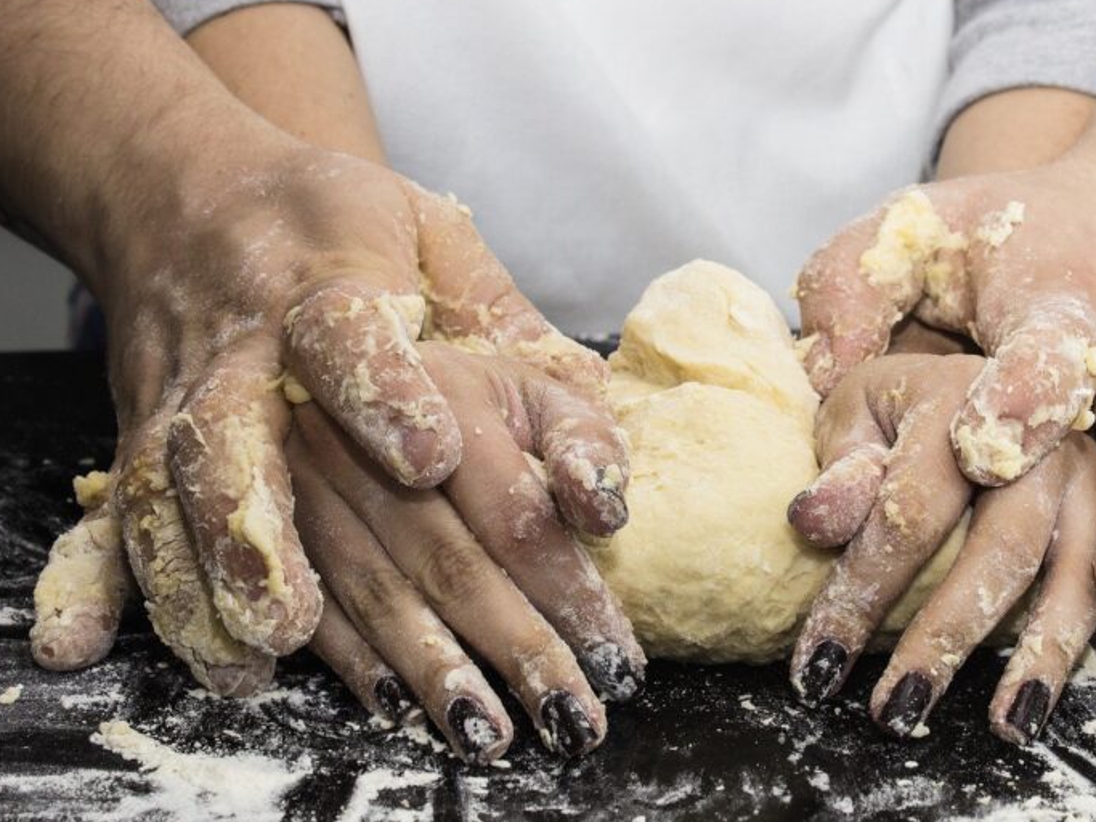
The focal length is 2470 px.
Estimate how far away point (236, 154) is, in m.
0.894
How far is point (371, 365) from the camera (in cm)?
78.7
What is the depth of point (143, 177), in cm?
90.9
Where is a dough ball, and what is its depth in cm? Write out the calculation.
Location: (719, 476)
Edge pixels: (689, 264), (745, 659)
Size in pixels = sqrt((745 - 689)**2 + (659 - 264)**2) = 399 px
Physical size ~ 14.0 cm
Depth = focal length * physical size / size in pixels = 2470 * 14.0 / 399 = 86.7 cm
